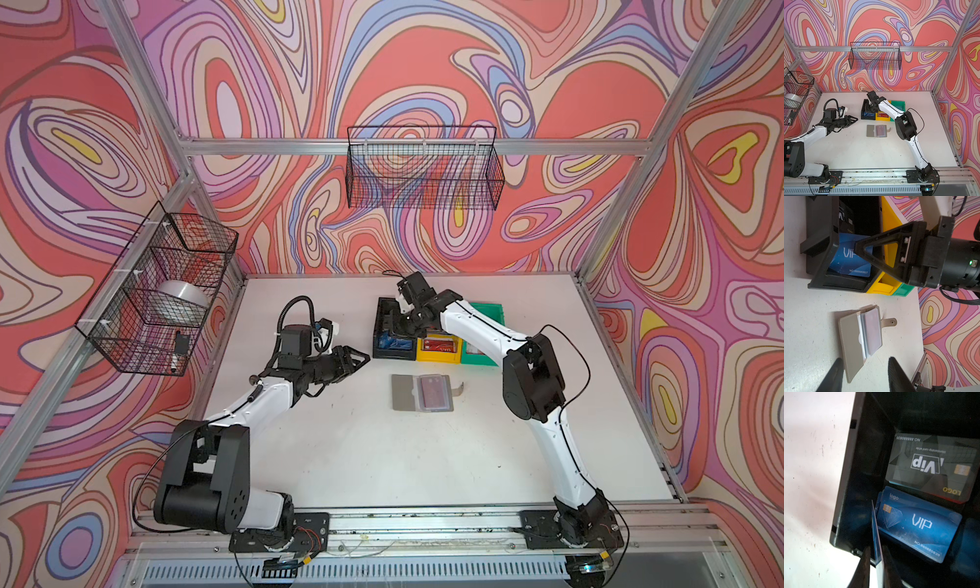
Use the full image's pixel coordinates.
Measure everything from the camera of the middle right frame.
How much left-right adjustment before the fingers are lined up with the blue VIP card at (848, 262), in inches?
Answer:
left: 0.9
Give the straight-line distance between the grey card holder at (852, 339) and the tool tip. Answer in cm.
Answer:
14.7
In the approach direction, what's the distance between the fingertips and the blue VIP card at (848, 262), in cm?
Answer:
12.4
